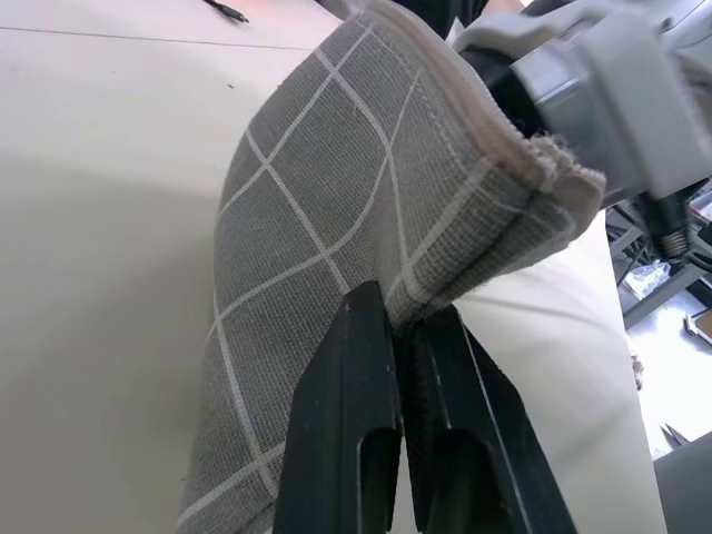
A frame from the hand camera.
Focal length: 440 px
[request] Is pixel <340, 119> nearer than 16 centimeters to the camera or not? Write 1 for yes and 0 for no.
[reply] 1
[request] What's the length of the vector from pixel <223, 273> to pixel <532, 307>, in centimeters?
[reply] 20.8 centimeters
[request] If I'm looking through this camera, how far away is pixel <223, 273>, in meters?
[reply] 0.136 meters
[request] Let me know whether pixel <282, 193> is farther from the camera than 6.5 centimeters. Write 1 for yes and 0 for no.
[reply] 1
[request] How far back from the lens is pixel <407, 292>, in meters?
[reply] 0.070 meters
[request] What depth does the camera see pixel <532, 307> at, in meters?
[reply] 0.274 meters
